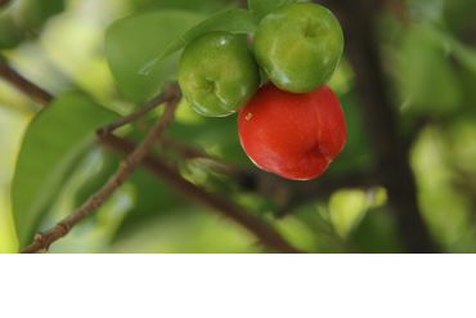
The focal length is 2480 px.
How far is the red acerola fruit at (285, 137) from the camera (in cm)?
48.9
